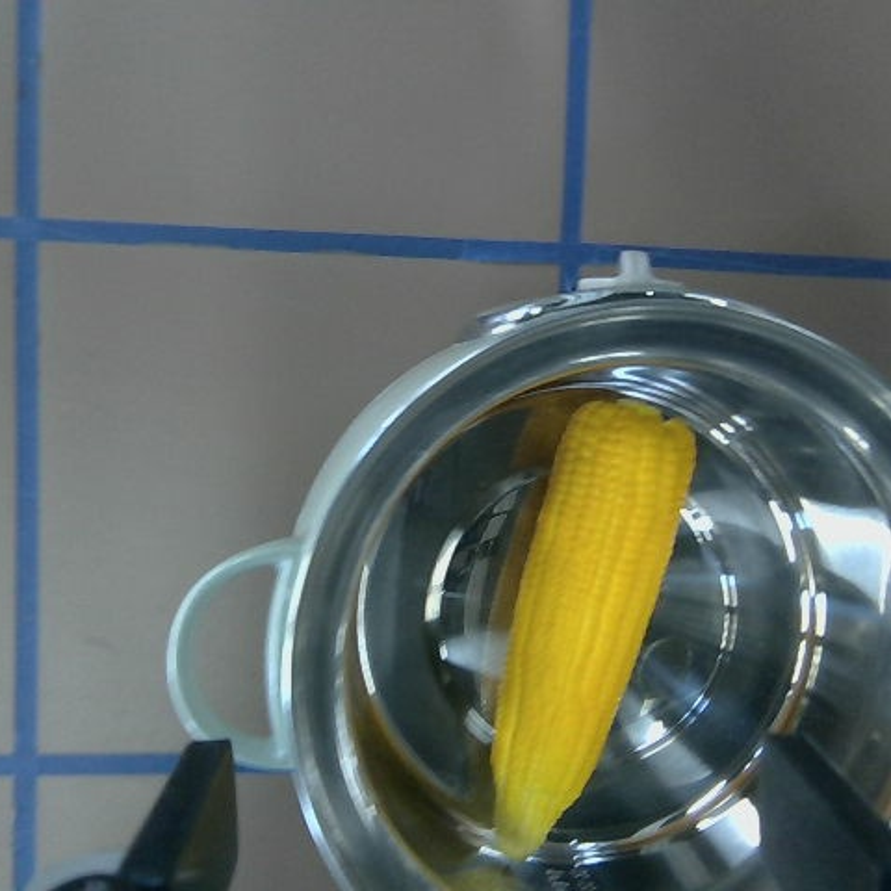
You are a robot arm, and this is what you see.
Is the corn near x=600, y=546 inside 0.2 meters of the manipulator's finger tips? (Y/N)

Y

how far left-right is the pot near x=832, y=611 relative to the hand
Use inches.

About 5.9 inches right, I think.

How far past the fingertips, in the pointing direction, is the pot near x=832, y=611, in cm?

18.0 centimeters or so.

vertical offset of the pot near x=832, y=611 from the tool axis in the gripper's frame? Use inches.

It's 1.0 inches down in the gripper's frame.

